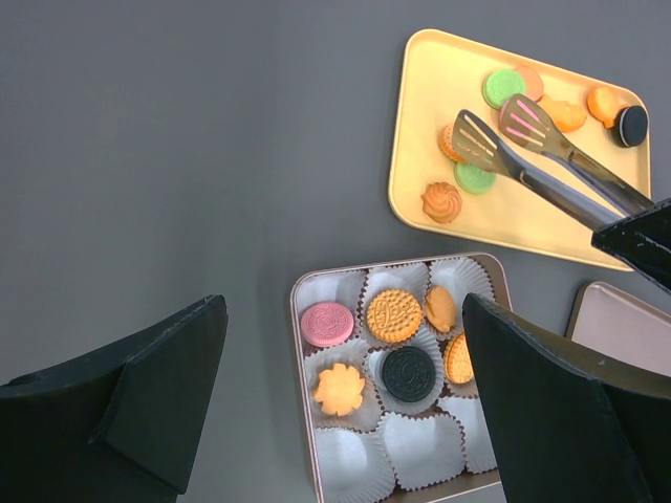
Prompt: width of the pink cookie at (327,324) less than 10 centimeters? (Y/N)
Response: Y

Prompt: what's the camera-frame offset from the pink cookie at (327,324) to the black cookie at (408,373) (left/right, up/down, forward/back)? Give it in cm.
Response: 6.9 to the right, 4.4 down and 1.1 forward

Prompt: The location of the pink cookie at (327,324): how do I move the flower-shaped orange cookie at (339,388) there, using the camera's left/right, up/down and forward/back? Give it in cm.
Response: 0.9 to the left, 5.4 up and 0.1 back

